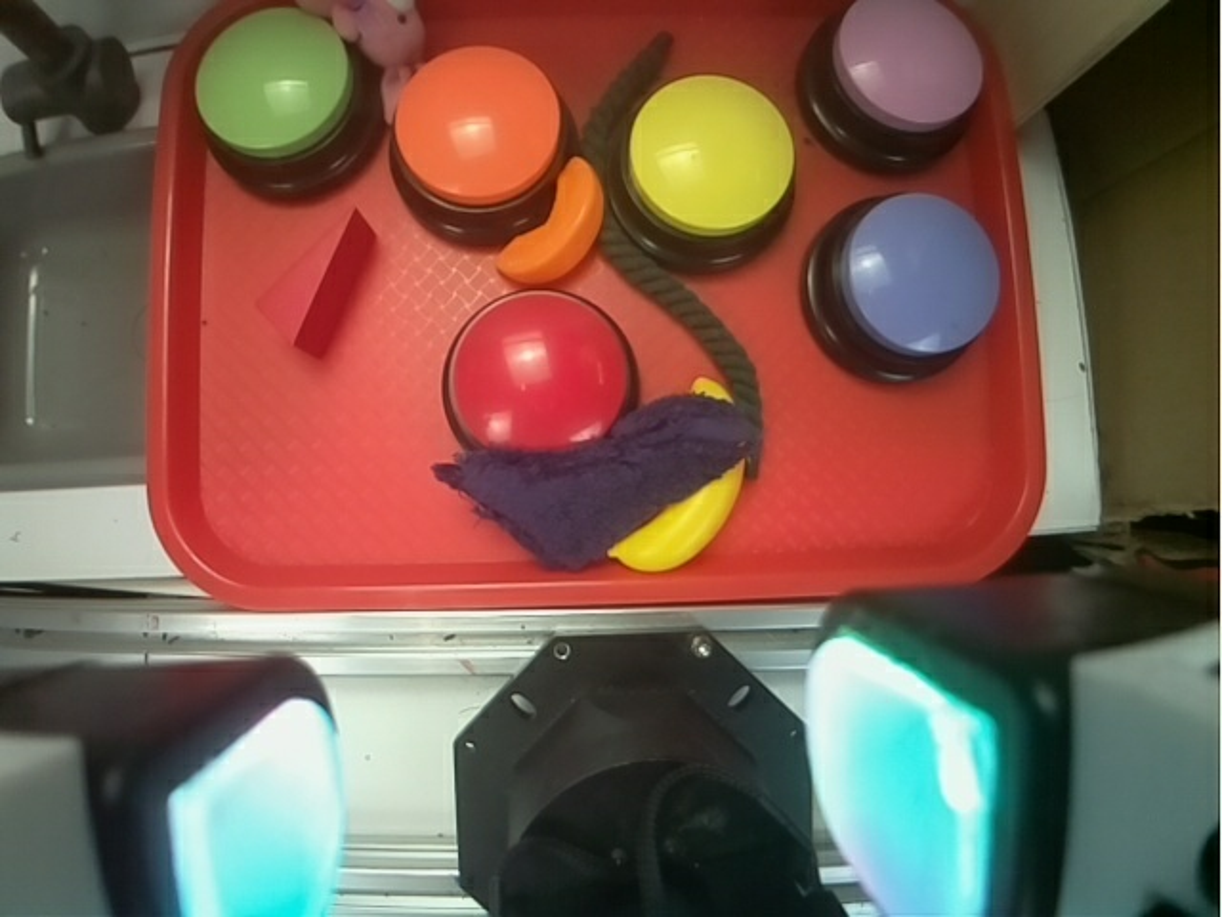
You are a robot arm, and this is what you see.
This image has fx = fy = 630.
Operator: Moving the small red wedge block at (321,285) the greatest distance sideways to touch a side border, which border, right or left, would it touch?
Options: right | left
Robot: right
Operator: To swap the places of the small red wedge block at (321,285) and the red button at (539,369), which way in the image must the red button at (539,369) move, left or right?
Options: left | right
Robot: left
